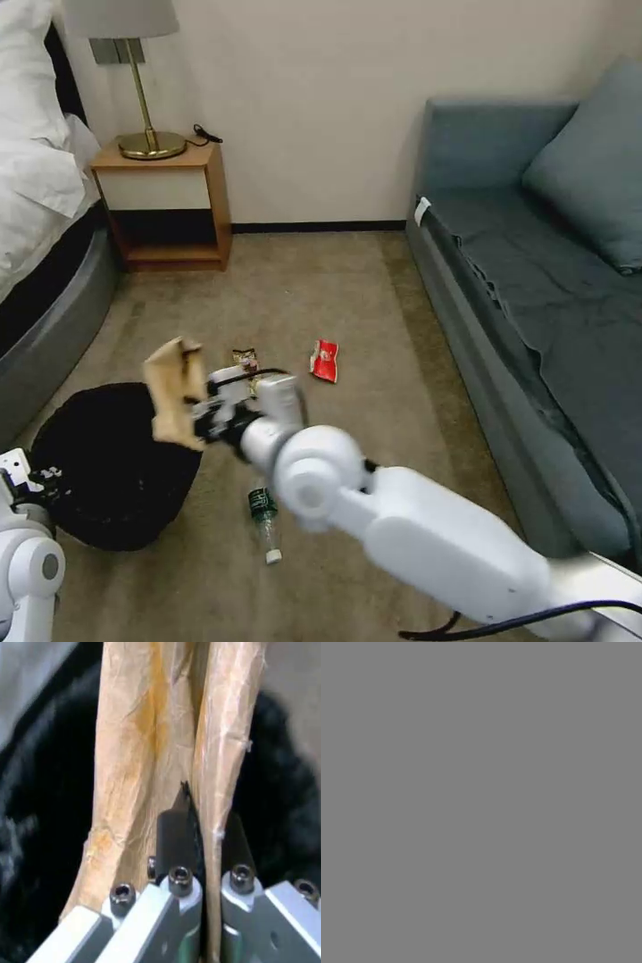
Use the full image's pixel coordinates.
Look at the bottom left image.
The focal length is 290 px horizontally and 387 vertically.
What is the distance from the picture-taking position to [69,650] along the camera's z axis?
554mm

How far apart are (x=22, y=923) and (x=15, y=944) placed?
13mm

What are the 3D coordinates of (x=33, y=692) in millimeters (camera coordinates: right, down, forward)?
(-232, -151, 530)

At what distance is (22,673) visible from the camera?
498 mm

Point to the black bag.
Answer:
(283,810)

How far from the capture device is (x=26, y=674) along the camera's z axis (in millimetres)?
506

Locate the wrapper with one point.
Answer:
(166, 727)

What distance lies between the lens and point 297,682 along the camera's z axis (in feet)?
2.272

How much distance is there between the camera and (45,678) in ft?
1.777

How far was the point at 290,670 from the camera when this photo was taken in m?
0.722

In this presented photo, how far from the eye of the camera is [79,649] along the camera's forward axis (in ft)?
1.899

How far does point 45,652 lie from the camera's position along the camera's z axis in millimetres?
517

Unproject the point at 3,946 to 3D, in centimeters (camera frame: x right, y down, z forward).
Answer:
(-10.9, 7.5, 20.2)
